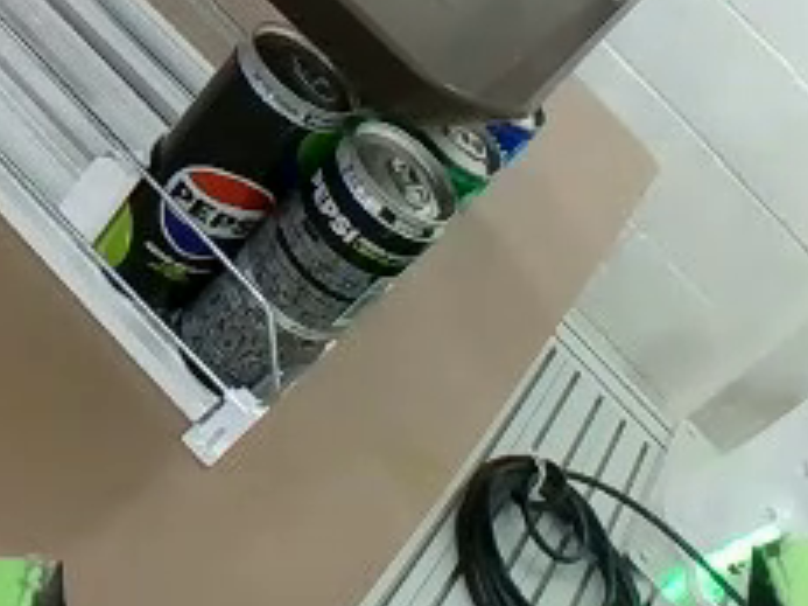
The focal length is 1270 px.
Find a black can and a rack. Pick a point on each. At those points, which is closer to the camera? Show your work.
Black can: at (379, 201), depth ≈ 48.8 cm
Rack: at (36, 64), depth ≈ 65.8 cm
Depths: 48.8 < 65.8
Closer to the camera: black can
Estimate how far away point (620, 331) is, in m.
2.147
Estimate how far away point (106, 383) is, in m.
0.543
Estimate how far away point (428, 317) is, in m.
0.720
